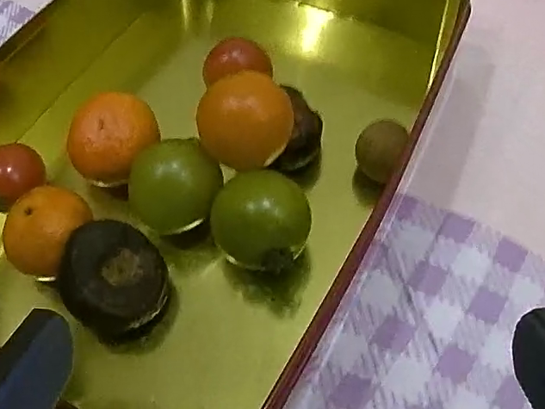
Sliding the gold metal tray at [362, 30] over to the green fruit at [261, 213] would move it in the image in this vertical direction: down.
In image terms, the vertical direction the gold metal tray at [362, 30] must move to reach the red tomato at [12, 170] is down.
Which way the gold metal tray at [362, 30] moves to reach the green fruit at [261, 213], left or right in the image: left.
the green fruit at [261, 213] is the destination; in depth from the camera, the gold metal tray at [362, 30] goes closer
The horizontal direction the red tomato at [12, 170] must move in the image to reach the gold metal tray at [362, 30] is right.
